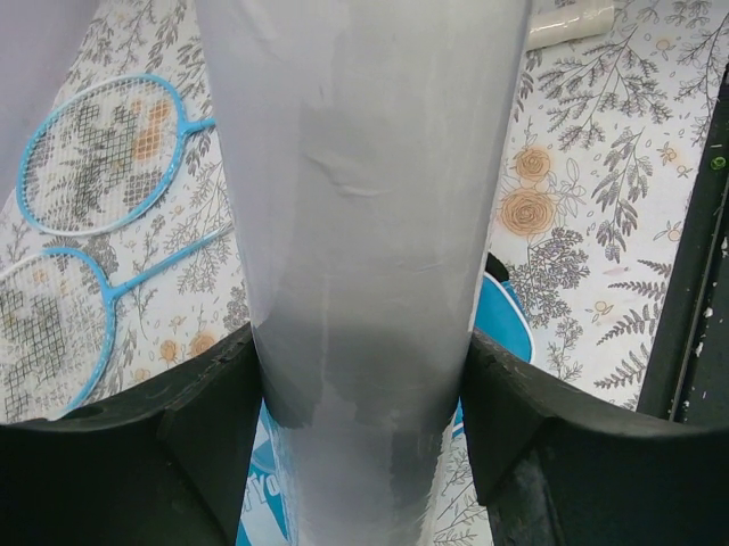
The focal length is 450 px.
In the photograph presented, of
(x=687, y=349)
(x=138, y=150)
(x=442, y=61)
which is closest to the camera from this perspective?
(x=442, y=61)

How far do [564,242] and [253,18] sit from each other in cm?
32.2

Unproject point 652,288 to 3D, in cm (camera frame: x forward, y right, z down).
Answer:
(31.4, 20.4, 0.8)

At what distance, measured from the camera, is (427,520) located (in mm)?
147

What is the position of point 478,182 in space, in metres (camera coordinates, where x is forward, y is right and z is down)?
(0.081, 0.021, -0.017)

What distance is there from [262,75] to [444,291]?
52 mm

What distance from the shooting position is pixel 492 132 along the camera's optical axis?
7.8cm

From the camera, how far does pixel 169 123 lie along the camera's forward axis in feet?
1.611

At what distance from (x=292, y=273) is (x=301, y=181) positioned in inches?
0.78

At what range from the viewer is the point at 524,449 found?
0.084 m

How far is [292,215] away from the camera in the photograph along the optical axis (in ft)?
0.262

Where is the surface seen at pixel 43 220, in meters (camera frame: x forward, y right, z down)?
(0.513, -0.376, -0.067)

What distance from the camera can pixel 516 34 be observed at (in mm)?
71

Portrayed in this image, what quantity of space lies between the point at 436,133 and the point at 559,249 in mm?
300

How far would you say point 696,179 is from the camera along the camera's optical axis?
322mm

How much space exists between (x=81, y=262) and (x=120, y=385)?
0.150 metres

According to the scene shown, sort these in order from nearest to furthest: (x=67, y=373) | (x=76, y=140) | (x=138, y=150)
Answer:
(x=67, y=373)
(x=138, y=150)
(x=76, y=140)

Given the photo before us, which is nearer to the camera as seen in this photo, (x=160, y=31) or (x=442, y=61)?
(x=442, y=61)

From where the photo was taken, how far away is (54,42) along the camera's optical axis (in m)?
0.558

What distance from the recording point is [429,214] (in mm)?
79

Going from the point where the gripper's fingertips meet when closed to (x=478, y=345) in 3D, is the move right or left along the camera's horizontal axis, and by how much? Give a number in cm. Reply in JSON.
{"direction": "right", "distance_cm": 3.3}

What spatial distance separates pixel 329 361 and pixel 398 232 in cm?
3.4

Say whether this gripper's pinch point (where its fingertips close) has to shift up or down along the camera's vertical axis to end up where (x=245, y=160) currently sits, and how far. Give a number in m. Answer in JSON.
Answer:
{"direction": "up", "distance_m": 0.040}

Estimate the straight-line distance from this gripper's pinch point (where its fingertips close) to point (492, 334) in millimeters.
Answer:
196

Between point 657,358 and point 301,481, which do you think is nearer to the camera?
point 301,481

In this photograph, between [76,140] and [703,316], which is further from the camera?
[76,140]

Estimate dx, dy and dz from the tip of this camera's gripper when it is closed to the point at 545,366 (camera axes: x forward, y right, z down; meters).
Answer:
(0.174, 0.133, 0.046)
